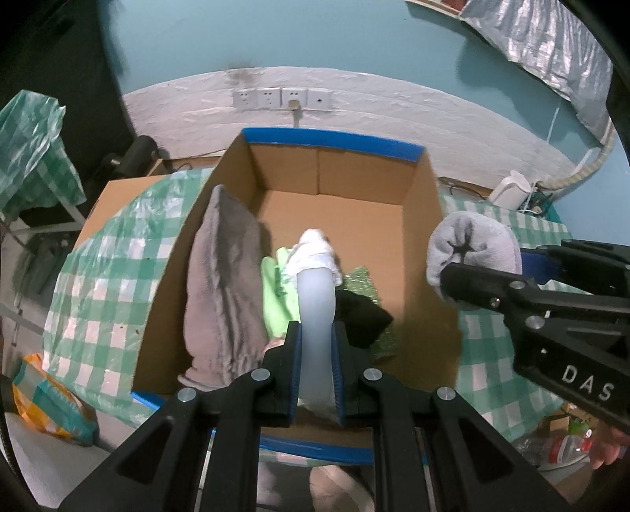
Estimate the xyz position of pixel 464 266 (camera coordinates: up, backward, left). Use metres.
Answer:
(0.000, -0.102, -0.074)

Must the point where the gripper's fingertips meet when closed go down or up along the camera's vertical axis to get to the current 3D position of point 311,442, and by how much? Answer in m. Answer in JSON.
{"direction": "down", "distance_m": 0.085}

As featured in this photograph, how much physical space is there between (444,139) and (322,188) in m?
0.728

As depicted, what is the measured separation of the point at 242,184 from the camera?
28.8 cm

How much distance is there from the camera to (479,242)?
97mm

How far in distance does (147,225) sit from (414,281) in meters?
0.388

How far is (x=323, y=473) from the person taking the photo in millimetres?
251

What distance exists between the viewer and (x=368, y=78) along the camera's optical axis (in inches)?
22.77

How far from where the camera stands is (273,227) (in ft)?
1.039

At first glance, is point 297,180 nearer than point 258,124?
Yes

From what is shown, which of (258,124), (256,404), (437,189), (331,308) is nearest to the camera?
(256,404)

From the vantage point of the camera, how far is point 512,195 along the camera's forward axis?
0.673 meters

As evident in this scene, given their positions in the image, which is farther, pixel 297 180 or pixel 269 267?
pixel 297 180

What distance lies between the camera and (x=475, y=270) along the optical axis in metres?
0.095

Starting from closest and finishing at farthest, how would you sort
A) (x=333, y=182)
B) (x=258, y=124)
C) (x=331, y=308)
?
(x=331, y=308)
(x=333, y=182)
(x=258, y=124)

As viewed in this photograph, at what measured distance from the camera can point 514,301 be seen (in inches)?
2.61

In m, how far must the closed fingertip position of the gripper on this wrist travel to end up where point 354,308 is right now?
0.088

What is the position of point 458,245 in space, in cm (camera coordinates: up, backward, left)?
(1.0, -10.7, -7.3)

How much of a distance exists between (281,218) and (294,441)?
26.7 centimetres

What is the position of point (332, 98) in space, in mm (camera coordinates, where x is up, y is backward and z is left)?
(550, -657, -64)

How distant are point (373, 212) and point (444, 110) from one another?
665 millimetres

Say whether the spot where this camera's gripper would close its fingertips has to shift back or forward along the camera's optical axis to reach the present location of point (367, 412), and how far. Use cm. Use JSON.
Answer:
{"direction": "back", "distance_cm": 6.5}

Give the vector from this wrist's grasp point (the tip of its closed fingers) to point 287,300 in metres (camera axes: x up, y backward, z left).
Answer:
(-0.002, -0.119, 0.027)

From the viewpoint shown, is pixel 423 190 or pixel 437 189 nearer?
pixel 437 189

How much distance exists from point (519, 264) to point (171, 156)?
1.173 m

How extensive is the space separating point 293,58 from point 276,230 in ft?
2.040

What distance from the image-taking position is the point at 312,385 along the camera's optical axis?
11.0cm
